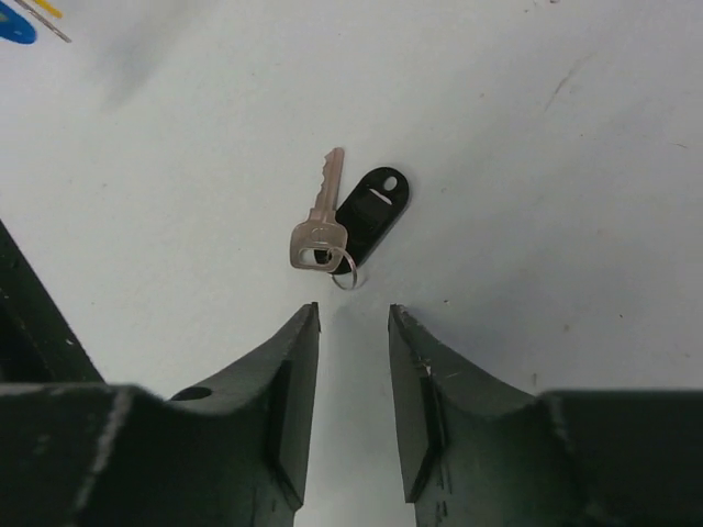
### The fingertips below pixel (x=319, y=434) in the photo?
No.

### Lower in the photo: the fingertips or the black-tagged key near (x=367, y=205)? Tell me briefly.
In the photo, the fingertips appear lower than the black-tagged key near (x=367, y=205).

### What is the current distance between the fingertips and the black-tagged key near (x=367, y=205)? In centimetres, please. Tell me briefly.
Something like 4.7 cm.

